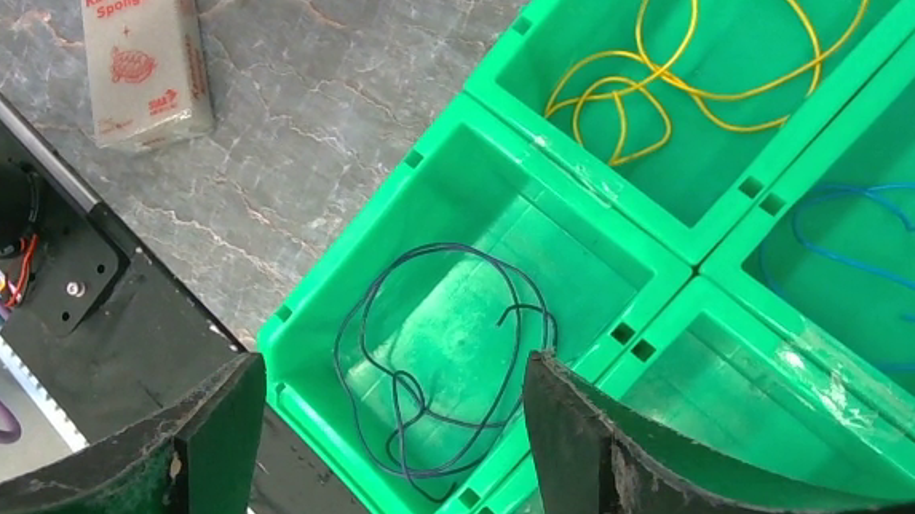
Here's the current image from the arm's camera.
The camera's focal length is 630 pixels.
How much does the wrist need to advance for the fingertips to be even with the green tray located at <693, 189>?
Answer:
Around 5.9 in.
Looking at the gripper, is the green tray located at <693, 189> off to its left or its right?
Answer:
Right.
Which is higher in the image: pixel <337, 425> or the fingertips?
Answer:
The fingertips.
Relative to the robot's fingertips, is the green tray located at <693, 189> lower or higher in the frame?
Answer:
Higher.
